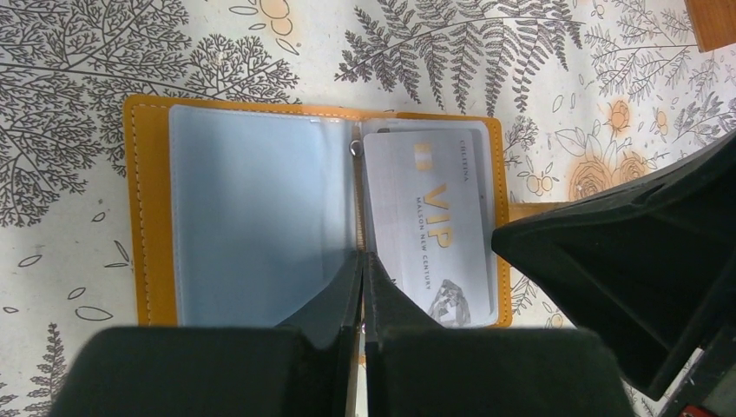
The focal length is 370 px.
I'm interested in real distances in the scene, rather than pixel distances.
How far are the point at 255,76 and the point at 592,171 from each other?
193mm

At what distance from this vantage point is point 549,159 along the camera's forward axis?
0.667 feet

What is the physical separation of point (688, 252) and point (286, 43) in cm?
14.8

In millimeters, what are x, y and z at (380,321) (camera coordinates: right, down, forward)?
(2, 23, 80)

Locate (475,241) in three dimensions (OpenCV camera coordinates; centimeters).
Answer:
(4.7, 1.3, 16.7)

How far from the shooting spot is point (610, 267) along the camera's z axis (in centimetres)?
12.3

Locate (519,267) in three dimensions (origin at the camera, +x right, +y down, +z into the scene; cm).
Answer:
(6.5, 2.4, 16.2)

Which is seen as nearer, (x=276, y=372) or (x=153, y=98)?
(x=276, y=372)

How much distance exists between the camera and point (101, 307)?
118 mm

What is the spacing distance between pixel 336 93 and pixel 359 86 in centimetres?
1.1

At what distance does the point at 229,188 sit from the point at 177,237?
2.4 centimetres

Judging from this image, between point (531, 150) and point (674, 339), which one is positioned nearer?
point (674, 339)

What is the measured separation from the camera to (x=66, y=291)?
0.11 m

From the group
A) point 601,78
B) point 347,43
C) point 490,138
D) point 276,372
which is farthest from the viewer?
point 601,78

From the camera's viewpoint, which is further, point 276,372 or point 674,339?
point 674,339

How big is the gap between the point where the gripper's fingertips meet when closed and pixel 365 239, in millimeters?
8

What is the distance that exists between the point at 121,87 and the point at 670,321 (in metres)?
0.18

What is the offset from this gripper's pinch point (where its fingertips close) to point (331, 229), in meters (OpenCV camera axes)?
(-0.013, -0.012, -0.003)

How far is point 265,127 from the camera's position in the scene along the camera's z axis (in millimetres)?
137

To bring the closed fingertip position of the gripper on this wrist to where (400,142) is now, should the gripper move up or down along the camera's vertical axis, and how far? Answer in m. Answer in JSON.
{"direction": "up", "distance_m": 0.047}

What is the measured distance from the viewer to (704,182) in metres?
0.08

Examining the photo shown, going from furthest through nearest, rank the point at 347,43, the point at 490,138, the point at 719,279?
the point at 490,138 → the point at 347,43 → the point at 719,279

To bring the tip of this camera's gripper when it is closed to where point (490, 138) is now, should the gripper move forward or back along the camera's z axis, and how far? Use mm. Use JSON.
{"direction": "forward", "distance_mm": 35}

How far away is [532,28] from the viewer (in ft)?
0.66

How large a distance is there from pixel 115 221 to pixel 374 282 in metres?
0.09

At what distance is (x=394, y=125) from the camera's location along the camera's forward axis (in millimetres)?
155

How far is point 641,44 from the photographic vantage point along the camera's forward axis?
0.24 metres
